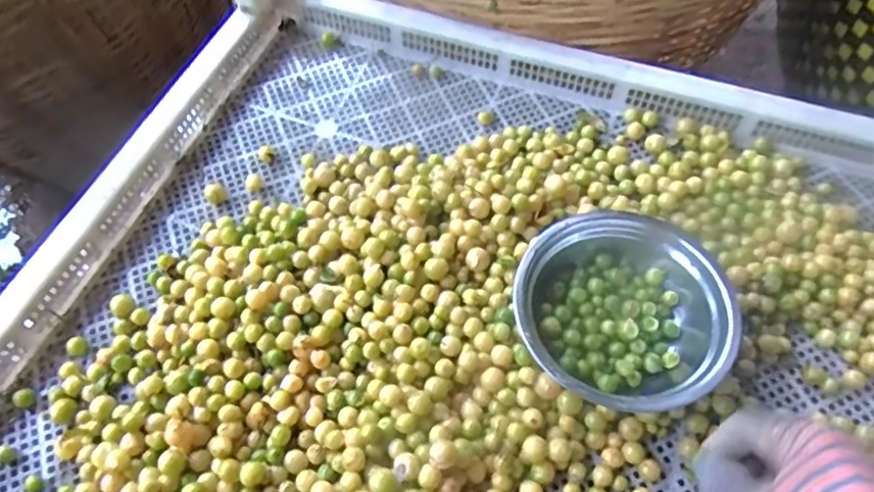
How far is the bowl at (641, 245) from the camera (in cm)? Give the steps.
Endpoints: (513, 312), (740, 312)
Actual span ≈ 16.8 cm
Span in the image = 740 − 513 = 227 px
Focal length ≈ 590 px
Distance from the camera = focal length × actual span ÷ span in the image = 590 × 16.8 ÷ 227 = 43.7 cm
